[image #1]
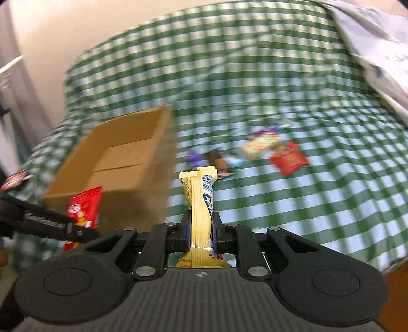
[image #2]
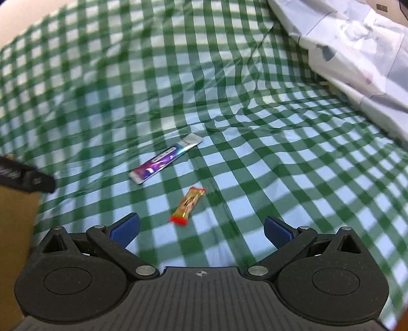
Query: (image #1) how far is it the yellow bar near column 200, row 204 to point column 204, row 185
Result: I'd say 2.2 centimetres.
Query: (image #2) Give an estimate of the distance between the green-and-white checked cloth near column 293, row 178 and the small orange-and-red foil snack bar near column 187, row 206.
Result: ~17.4 centimetres
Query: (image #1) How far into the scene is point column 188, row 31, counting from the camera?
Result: Roughly 56.4 centimetres.
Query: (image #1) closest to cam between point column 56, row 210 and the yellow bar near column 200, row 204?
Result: Should be the yellow bar near column 200, row 204.
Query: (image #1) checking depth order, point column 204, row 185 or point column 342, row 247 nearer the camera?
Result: The nearer one is point column 204, row 185.
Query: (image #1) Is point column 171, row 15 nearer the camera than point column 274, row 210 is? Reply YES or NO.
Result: NO.
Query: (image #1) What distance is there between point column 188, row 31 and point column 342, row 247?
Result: Somewhere around 77.9 centimetres.
